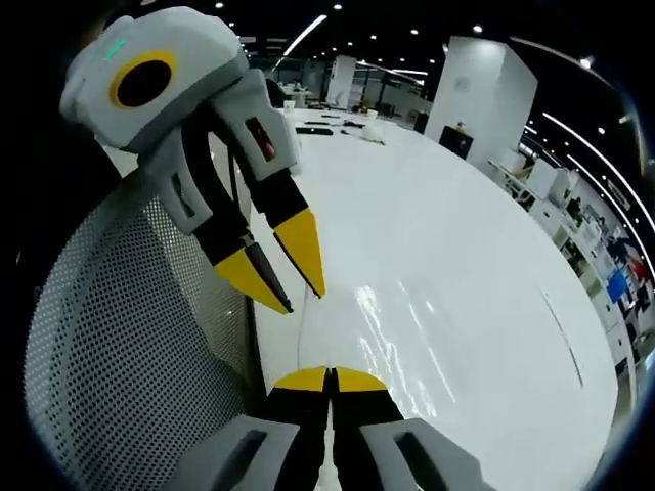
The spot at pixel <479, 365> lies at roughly 19.8 cm from the camera.
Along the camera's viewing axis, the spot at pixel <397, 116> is 445.7 cm out.
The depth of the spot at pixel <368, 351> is 20.3 cm.
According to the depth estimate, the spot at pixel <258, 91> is 7.7 cm from the camera.
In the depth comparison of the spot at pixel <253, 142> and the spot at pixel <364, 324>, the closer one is the spot at pixel <253, 142>.
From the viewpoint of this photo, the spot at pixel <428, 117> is 241.2 cm away.
